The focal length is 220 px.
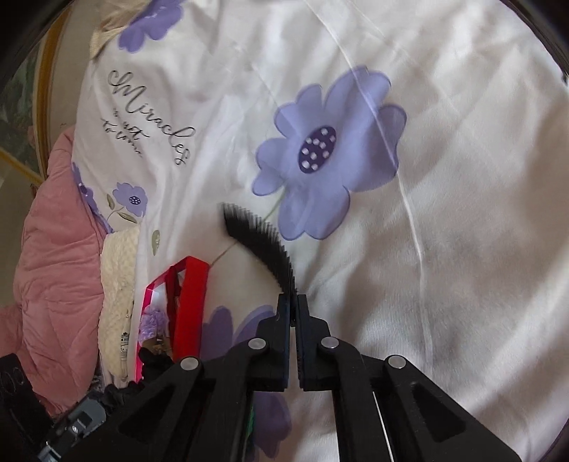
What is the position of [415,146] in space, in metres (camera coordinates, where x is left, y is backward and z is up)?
(-0.076, -0.106, 0.058)

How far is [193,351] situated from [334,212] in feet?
0.615

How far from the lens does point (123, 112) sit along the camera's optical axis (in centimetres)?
25.9

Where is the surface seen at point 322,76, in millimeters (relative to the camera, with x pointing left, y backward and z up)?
(-33, -169, 166)

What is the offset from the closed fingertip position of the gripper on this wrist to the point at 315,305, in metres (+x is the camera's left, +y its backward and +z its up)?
(-0.016, -0.006, -0.003)

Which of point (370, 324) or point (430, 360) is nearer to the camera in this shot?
point (430, 360)

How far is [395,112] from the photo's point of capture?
0.117 metres

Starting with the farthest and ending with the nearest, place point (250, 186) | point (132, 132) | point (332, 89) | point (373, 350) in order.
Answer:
point (132, 132)
point (250, 186)
point (332, 89)
point (373, 350)

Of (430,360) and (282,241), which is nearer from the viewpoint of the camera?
(430,360)

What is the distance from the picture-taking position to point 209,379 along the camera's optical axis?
62 millimetres

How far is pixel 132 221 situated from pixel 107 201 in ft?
0.382

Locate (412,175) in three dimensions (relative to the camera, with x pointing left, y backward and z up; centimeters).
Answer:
(-7.0, -10.6, 3.9)

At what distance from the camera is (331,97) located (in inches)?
6.34

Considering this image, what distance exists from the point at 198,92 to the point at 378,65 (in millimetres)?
248

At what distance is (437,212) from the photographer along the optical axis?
0.091m

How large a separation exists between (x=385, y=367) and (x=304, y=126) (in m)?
0.197

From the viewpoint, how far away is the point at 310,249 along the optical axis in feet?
0.532

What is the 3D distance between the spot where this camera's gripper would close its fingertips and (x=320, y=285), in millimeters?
24

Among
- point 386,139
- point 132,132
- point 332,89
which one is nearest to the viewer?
point 386,139

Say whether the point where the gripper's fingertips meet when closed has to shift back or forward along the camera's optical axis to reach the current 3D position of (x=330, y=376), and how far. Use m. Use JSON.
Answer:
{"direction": "back", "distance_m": 0.064}

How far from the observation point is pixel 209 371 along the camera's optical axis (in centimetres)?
6.6

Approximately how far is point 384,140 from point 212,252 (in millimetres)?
204

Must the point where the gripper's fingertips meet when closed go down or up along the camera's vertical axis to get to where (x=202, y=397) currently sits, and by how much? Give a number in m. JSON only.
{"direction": "down", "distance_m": 0.018}

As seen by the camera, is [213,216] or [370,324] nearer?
[370,324]

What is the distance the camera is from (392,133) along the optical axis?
4.68 inches

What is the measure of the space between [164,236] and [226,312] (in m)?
0.267

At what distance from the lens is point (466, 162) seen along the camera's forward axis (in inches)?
3.17
